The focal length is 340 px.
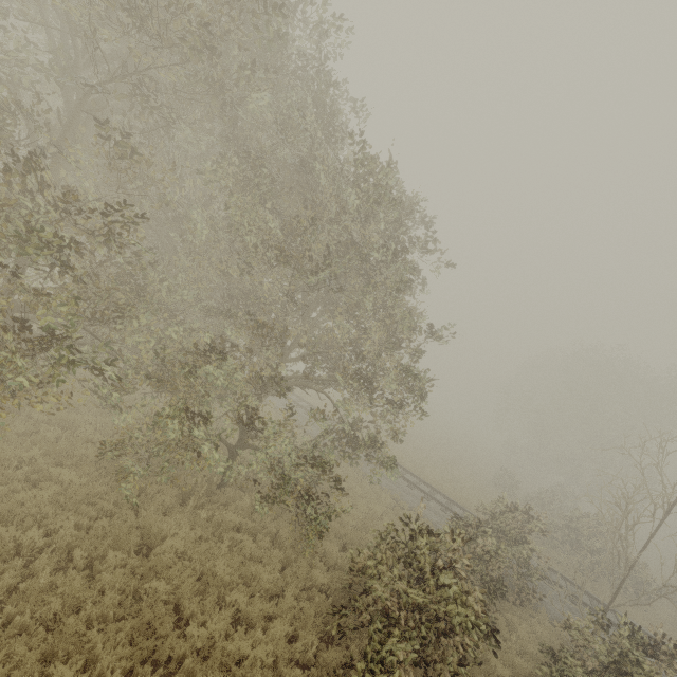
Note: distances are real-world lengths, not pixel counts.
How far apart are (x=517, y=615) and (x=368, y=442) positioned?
9.53 m

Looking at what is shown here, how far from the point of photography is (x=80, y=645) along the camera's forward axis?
5691 millimetres

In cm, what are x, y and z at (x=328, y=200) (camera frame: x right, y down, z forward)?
(-26, -361, 884)

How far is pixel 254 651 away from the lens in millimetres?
6621

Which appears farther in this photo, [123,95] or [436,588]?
[436,588]

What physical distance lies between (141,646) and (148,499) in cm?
433

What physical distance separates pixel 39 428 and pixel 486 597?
1488 centimetres

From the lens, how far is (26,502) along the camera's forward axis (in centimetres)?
757

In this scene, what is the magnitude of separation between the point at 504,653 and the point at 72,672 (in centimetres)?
1147

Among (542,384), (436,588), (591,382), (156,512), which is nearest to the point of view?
(436,588)

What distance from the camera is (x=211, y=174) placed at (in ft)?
26.4

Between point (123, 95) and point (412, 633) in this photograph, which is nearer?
point (123, 95)

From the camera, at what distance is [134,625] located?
643cm

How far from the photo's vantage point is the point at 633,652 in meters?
8.11

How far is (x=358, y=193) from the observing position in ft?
25.9

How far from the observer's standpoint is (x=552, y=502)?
1027 inches

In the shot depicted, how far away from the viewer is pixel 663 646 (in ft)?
27.0

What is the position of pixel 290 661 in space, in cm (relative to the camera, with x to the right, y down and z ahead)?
(-105, 704, 738)

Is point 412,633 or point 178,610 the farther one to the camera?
point 178,610

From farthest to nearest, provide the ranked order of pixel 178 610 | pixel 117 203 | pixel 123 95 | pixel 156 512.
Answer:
pixel 156 512 → pixel 178 610 → pixel 123 95 → pixel 117 203
